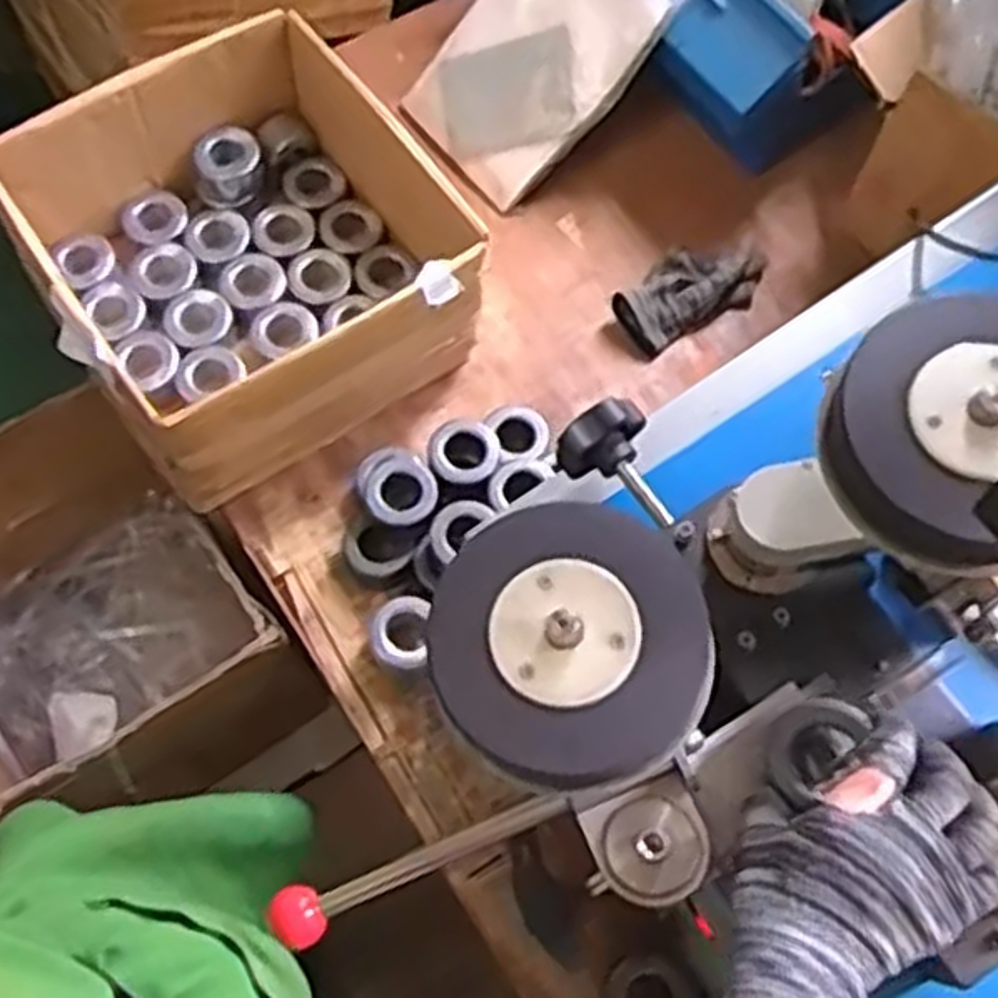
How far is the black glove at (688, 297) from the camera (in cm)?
105.5
